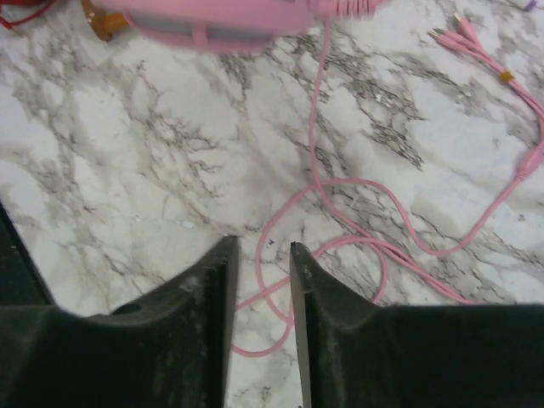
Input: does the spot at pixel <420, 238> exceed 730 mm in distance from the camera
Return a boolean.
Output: false
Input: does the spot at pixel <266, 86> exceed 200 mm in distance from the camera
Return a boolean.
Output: true
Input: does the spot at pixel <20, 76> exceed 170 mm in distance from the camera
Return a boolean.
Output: true
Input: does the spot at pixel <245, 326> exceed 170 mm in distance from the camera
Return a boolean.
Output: true
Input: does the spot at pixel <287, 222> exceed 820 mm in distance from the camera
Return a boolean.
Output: false
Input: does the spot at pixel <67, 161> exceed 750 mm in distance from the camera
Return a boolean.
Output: false
